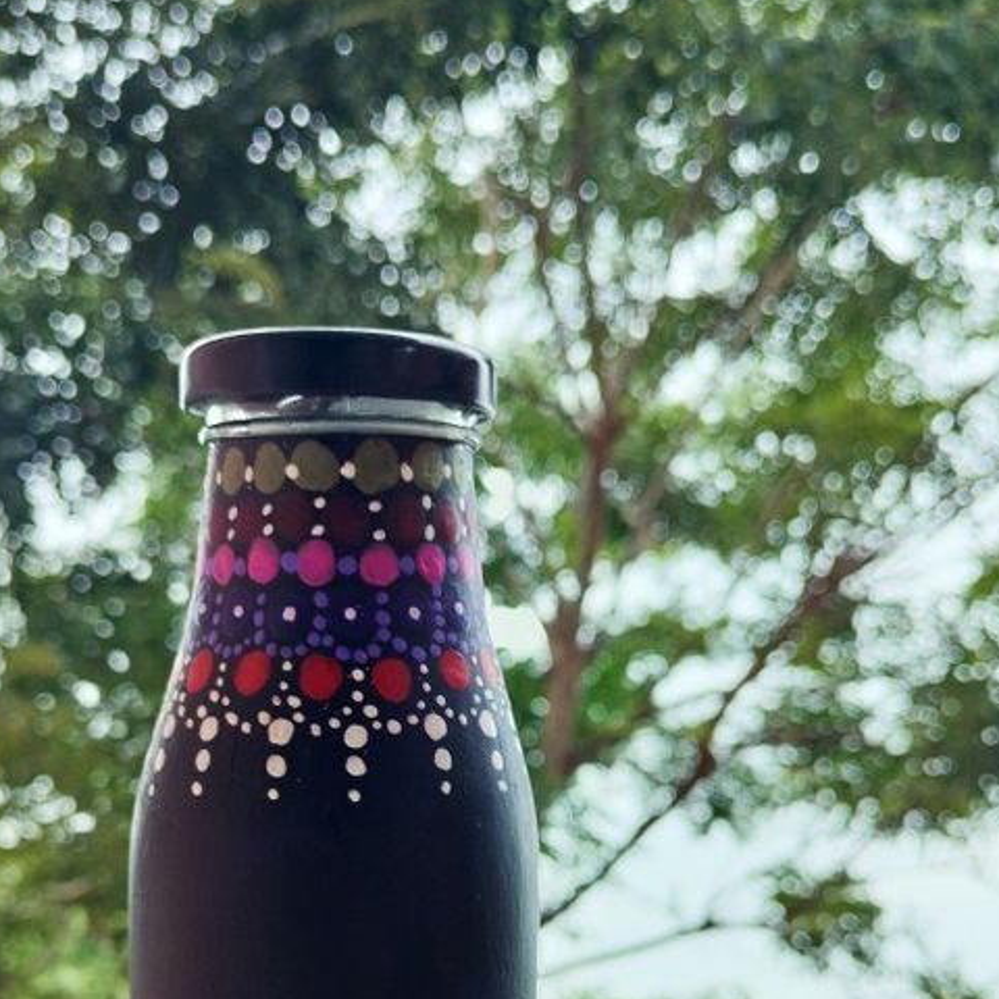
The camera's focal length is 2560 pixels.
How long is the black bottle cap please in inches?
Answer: Based on the photo, the length of the black bottle cap is estimated at 1.7 inches.
